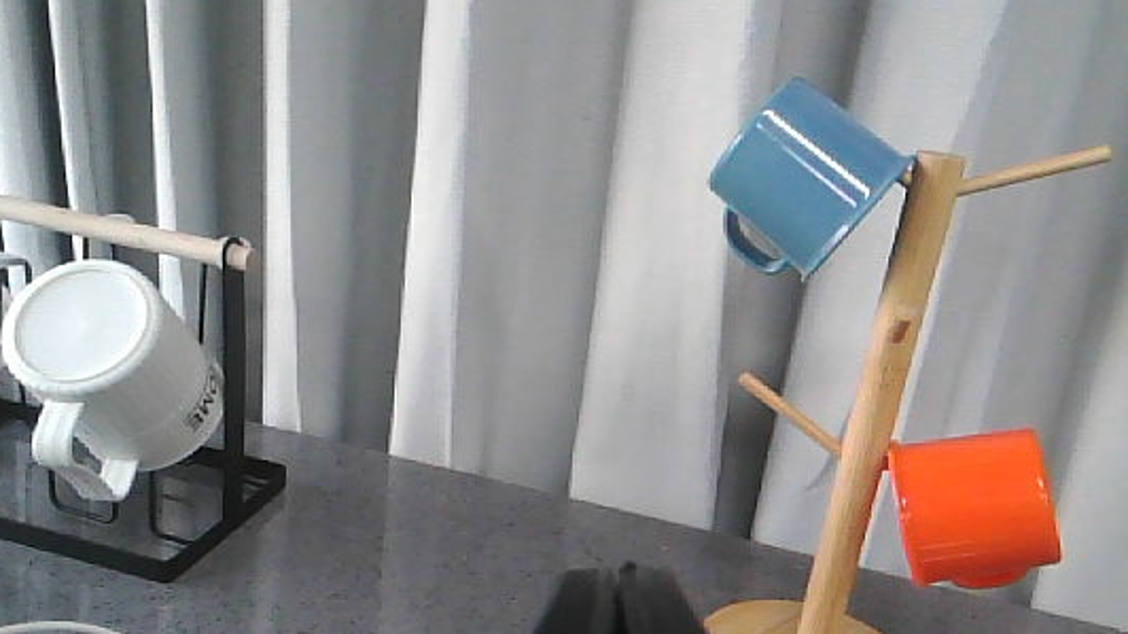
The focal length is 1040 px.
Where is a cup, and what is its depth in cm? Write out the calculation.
Pixel: (974, 492)
Edge pixels: (901, 522), (1051, 498)
Span in the image = √((1051 - 901)² + (522 - 498)²) = 152 px
Physical span ≈ 6.9 cm
Depth = focal length · physical span / span in the image = 1040 · 6.9 / 152 = 47.2 cm
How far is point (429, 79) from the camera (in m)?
0.658
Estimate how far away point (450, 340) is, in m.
0.714
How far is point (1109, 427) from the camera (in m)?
0.631
